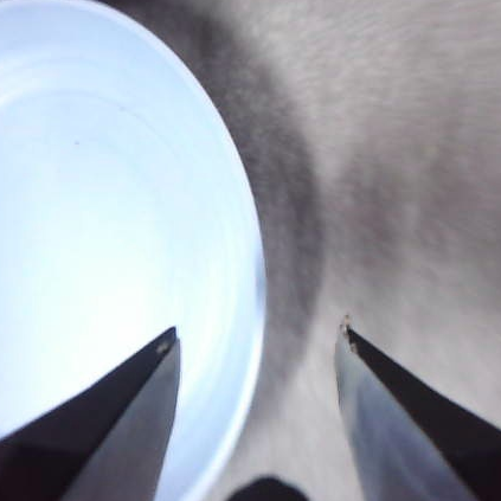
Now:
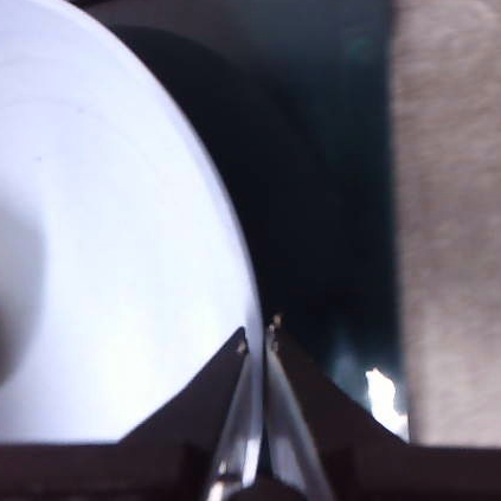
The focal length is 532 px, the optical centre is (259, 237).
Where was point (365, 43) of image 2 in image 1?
out of view
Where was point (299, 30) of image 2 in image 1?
out of view
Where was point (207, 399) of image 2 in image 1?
on the gripper
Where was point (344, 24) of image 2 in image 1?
out of view
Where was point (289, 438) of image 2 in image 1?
on the gripper
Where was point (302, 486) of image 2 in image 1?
on the gripper
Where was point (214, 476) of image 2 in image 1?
on the gripper
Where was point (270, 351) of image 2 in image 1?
on the gripper
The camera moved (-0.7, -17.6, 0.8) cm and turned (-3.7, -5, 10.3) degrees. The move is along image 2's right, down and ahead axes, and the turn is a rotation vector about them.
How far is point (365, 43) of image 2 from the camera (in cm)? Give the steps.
In image 1: out of view, so can't triangulate
Depth by eye: about 13.1 cm
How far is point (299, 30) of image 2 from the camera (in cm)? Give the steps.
In image 1: out of view, so can't triangulate
Depth by eye: about 14.1 cm
